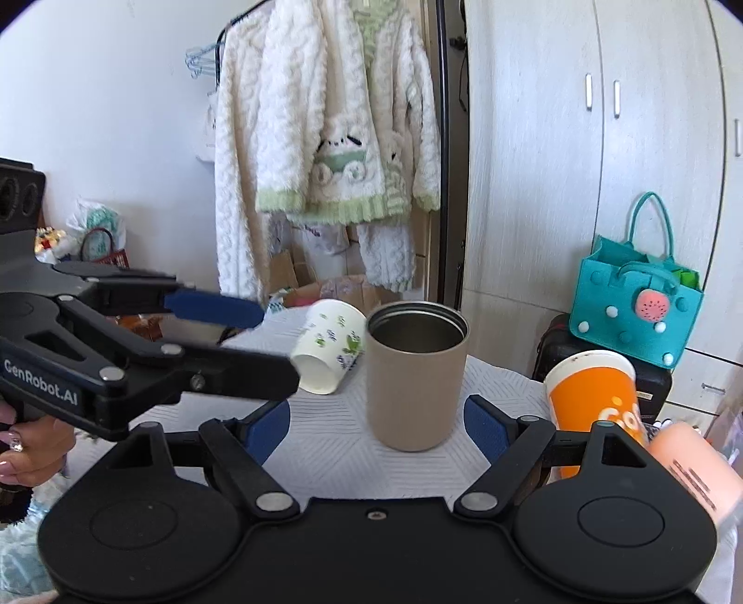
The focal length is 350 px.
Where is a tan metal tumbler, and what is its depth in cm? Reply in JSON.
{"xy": [416, 343], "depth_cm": 26.6}
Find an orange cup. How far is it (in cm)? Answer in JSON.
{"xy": [589, 386], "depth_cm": 22.8}
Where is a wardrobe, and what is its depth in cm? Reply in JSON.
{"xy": [597, 103], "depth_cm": 57.4}
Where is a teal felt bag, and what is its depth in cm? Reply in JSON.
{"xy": [635, 305], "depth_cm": 54.7}
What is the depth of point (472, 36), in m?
0.644
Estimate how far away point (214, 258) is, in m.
1.390
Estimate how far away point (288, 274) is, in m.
1.463
